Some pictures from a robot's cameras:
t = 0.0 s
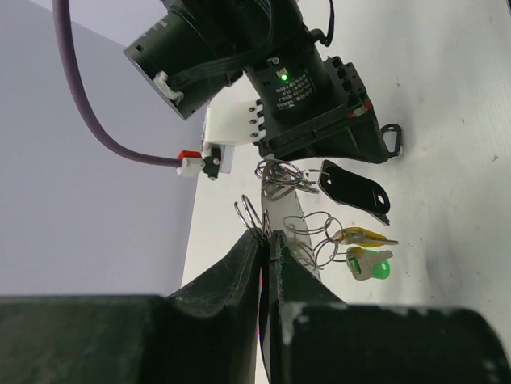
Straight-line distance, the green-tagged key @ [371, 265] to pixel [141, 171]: 711 mm.
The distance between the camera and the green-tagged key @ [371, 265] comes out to 238 mm.
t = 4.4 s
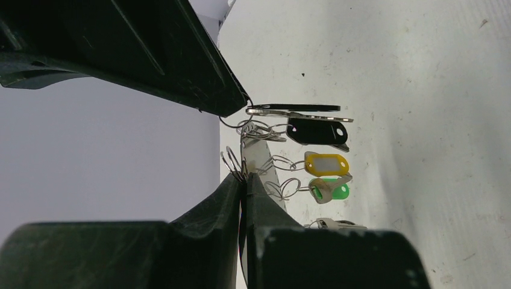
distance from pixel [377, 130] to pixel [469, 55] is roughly 107 mm
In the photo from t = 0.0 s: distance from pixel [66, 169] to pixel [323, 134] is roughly 654 mm
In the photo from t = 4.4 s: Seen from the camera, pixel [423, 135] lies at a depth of 251 mm.
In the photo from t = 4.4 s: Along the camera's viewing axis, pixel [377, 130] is 299 mm out.
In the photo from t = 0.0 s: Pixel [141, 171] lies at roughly 849 mm from the camera.
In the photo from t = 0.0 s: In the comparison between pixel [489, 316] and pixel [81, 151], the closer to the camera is pixel [489, 316].
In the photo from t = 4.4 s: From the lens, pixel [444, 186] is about 232 mm away.
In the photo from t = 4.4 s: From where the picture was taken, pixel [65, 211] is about 613 mm away.
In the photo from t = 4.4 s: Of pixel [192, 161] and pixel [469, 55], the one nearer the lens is pixel [469, 55].
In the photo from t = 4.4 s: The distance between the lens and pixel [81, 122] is 670 mm.
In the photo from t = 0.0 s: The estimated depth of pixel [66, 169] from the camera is 755 mm.
